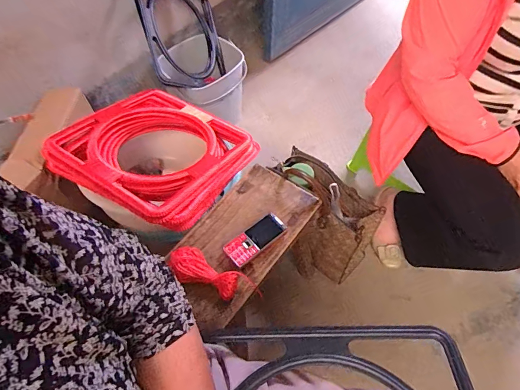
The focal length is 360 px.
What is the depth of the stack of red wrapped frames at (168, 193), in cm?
84.4
